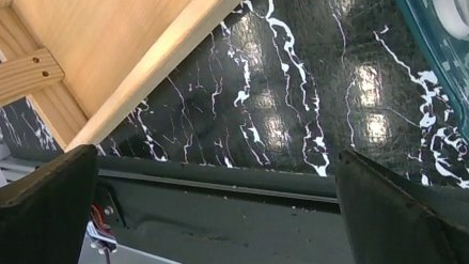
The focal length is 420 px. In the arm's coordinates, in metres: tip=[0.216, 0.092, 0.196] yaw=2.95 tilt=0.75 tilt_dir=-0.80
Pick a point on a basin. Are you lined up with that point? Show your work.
Basin: at (427, 51)
Where the gripper would land if it went straight down: (384, 25)
Error right in the picture ≈ 0.043 m
Error up in the picture ≈ 0.015 m, ignoring height (the point only appears below the landing spot because of the viewpoint)
Picture right, in the arm's axes = (cos(yaw), sin(yaw)) = (cos(2.95), sin(2.95)) = (-0.982, 0.190)
Picture up, in the arm's axes = (-sin(yaw), cos(yaw)) = (-0.190, -0.982)
Move = error right × picture right + error up × picture up = 0.043 × (-0.982, 0.190) + 0.015 × (-0.190, -0.982) = (-0.045, -0.007) m
Goal = tip + move = (0.216, 0.092) + (-0.045, -0.007) = (0.171, 0.085) m
Distance to move = √((-0.045)² + (-0.007)²) = 0.046 m
Lined up (within 0.02 m)? 0.046 ≥ 0.02, so no
